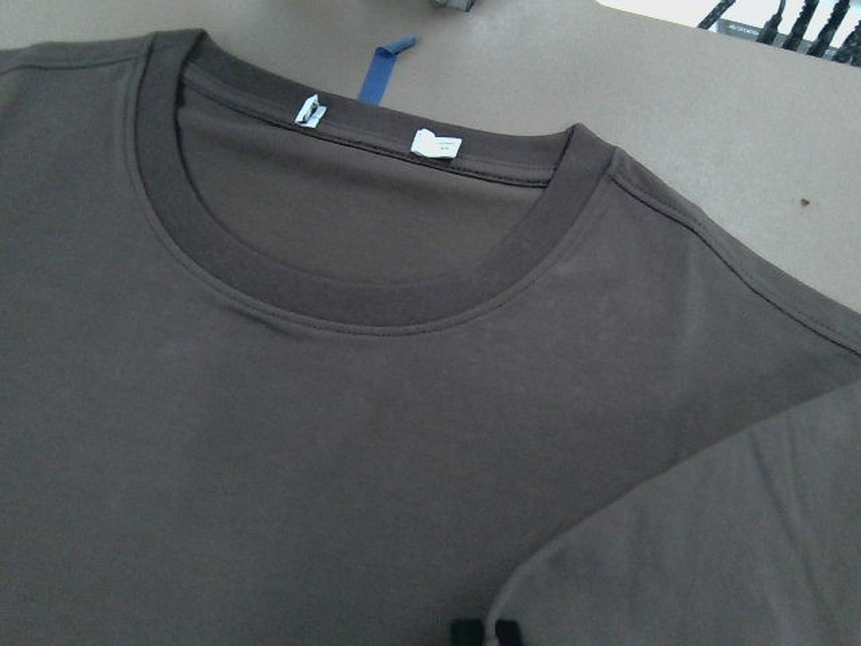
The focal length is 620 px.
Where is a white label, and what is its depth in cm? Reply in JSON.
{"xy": [435, 147], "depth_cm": 25.6}
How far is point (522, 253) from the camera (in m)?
0.242
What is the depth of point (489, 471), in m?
0.214
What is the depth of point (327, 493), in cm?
21.0
